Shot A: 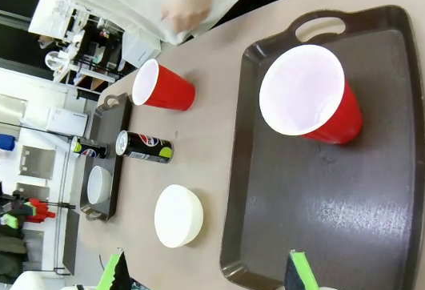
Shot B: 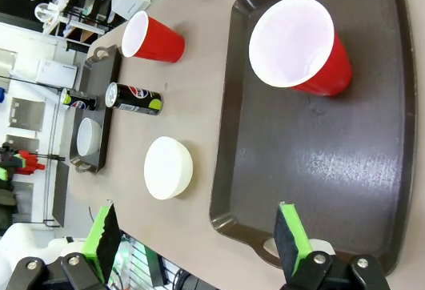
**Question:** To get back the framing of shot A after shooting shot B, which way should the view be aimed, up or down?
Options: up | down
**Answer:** up

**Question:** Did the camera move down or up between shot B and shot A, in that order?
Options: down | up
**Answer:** up

